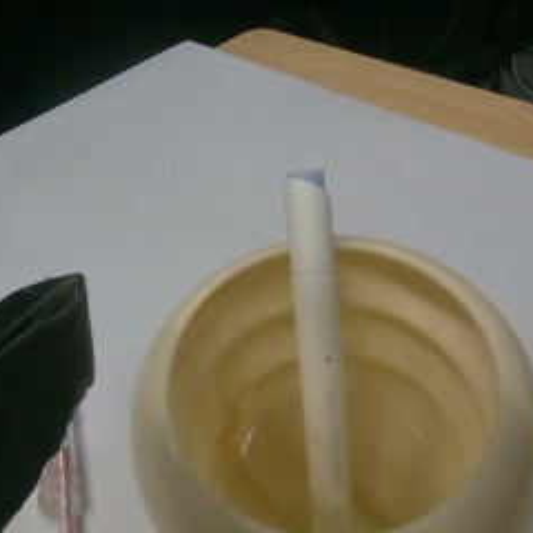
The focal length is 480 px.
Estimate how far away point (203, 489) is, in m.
0.099
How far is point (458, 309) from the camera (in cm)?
12.6
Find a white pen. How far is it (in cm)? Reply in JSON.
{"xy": [318, 356], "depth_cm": 12.9}
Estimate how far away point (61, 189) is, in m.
0.351
